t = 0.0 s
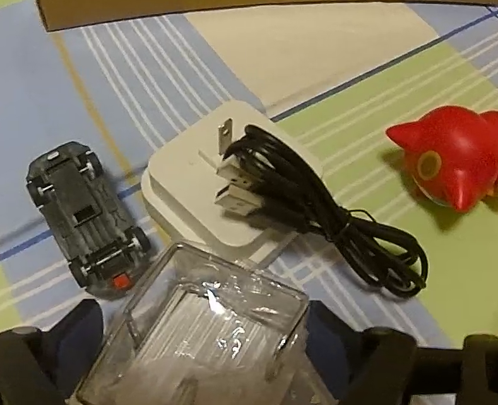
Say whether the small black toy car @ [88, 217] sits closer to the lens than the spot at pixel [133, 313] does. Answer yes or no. no
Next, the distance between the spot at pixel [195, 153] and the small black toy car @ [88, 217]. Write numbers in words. five centimetres
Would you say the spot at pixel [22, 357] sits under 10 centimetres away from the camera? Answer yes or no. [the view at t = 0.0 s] yes
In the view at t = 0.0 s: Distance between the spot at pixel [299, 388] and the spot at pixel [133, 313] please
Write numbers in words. seven centimetres
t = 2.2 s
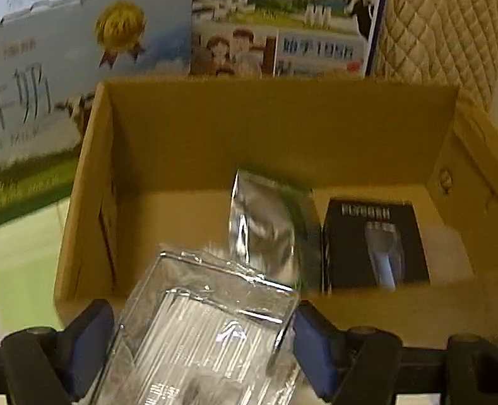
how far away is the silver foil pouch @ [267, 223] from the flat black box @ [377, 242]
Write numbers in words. nine centimetres
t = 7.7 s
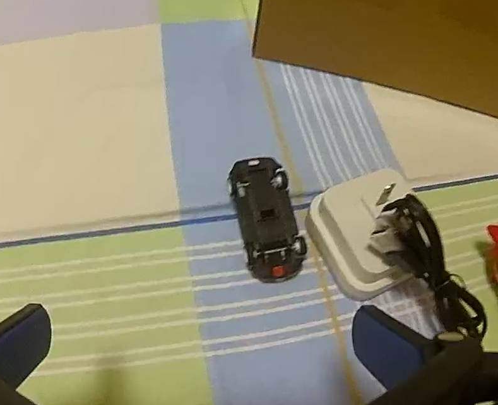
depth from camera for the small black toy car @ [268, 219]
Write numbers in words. twenty-five centimetres
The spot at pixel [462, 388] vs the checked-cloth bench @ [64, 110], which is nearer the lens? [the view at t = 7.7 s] the spot at pixel [462, 388]
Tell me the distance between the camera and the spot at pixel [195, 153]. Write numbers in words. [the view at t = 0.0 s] eighteen centimetres
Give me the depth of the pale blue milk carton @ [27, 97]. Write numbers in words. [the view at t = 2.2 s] thirty-four centimetres
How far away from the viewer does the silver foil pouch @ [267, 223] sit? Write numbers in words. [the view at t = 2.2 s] thirty-eight centimetres
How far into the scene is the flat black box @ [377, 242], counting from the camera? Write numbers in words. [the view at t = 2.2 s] thirty-seven centimetres
